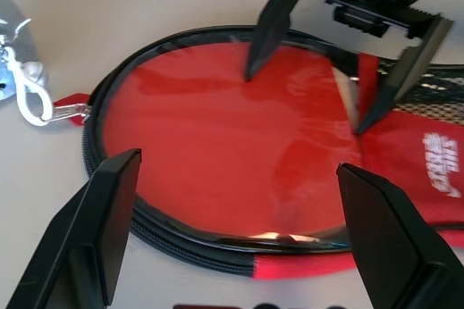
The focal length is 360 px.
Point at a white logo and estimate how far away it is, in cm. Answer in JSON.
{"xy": [441, 149], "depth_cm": 19.3}
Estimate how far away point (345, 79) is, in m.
0.244
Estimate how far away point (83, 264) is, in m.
0.077
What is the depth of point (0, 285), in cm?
16.9
